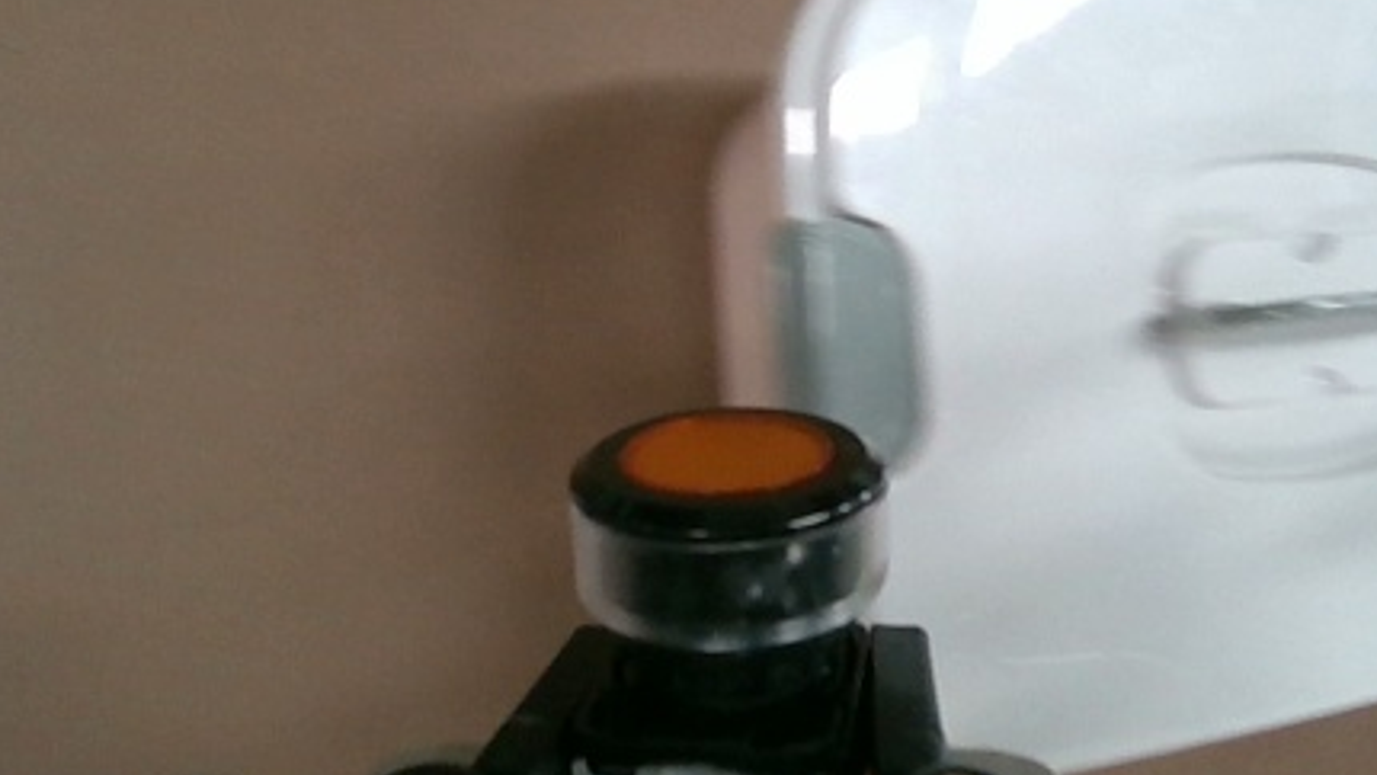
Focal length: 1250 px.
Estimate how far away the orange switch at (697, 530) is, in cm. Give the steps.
True size ≈ 3.4 cm
Endpoints: (571, 530), (885, 530)
Size in the image = 885 − 571 = 314 px
Distance from the camera = focal length × true size ÷ size in the image = 1250 × 3.4 ÷ 314 = 13.5 cm
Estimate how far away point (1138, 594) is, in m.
0.340
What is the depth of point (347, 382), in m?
0.409
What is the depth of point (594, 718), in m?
0.133
